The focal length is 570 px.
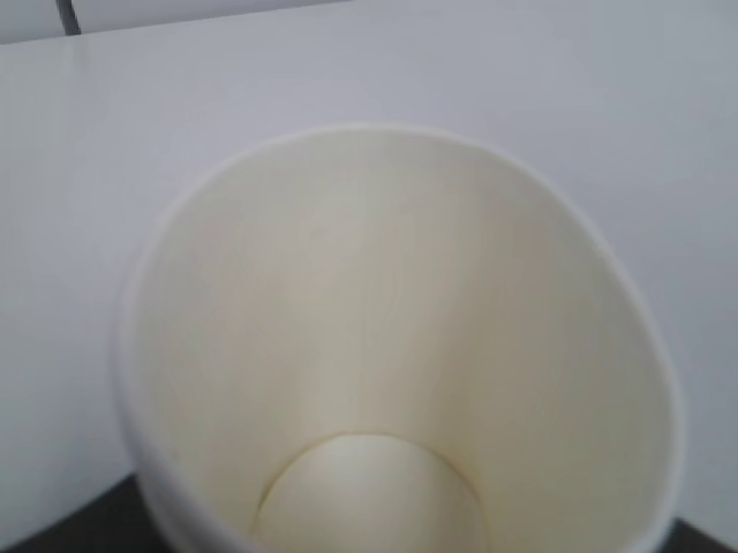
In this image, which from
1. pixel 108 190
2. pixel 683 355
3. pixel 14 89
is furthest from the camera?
pixel 14 89

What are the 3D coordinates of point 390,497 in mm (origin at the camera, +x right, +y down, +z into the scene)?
(5, 59, 141)

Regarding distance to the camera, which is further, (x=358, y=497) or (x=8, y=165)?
(x=8, y=165)

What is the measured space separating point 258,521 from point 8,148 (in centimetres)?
19.9

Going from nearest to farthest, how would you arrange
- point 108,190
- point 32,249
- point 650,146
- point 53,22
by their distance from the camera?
point 32,249 < point 108,190 < point 650,146 < point 53,22

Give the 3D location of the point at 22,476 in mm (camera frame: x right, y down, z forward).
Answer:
(-83, 52, 136)

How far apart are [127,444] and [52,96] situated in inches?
8.13

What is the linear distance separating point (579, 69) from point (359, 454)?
0.252 m

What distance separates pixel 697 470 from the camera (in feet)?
0.459

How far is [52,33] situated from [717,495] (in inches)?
15.26

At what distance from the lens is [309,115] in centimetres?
26.8

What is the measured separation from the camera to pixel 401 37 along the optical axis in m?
0.340

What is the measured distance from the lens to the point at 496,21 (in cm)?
36.1

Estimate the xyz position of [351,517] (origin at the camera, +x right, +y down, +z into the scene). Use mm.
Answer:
(-4, 62, 137)

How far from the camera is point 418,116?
0.269 metres

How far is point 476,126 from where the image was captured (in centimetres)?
26.3

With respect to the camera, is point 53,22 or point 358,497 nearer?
point 358,497

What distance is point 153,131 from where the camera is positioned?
0.834ft

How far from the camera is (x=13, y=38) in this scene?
33.4cm

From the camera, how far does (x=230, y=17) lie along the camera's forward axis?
359mm

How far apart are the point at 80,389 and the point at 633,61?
0.314 metres

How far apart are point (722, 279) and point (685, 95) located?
0.140 m

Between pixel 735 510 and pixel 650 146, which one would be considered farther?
pixel 650 146
